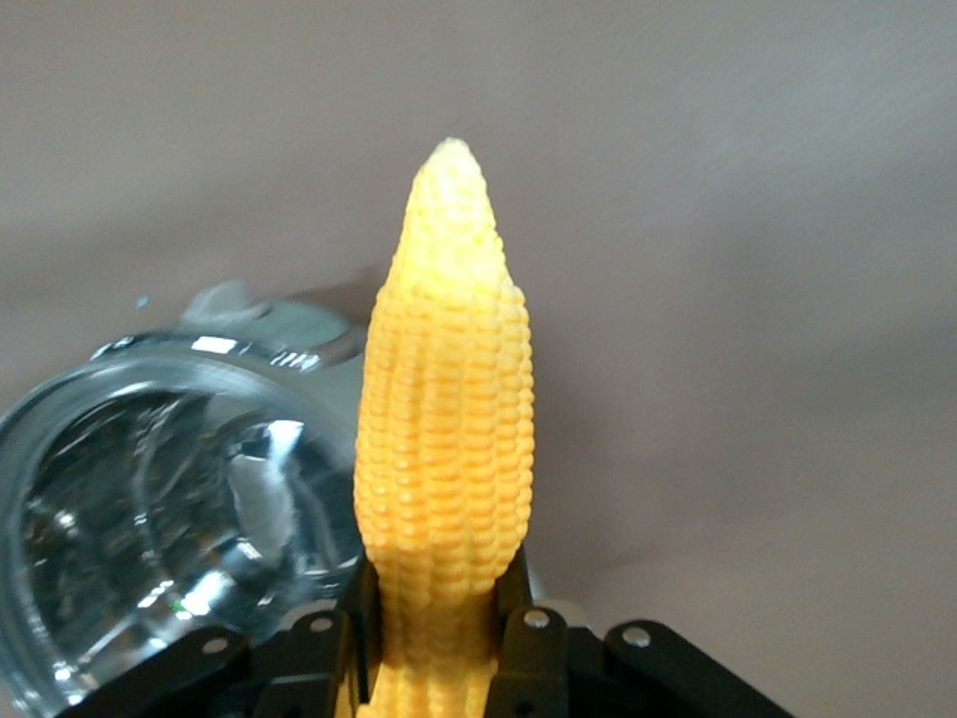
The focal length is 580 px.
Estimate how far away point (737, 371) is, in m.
0.326
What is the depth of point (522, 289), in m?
0.338
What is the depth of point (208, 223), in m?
0.363
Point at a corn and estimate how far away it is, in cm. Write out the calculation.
Location: (446, 419)
Endpoints: (358, 428), (533, 428)
Apparent size = 533 - 358 = 175 px
Physical size ≈ 4.2 cm
Depth = focal length · physical size / apparent size = 580 · 4.2 / 175 = 13.9 cm
